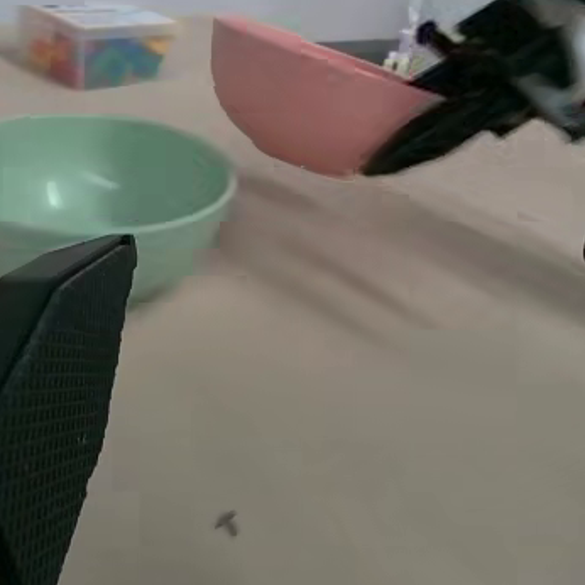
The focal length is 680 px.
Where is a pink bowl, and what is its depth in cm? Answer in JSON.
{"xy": [303, 88], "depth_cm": 32.2}
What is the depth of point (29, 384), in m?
0.07
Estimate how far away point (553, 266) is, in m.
0.41
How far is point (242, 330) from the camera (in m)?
0.30
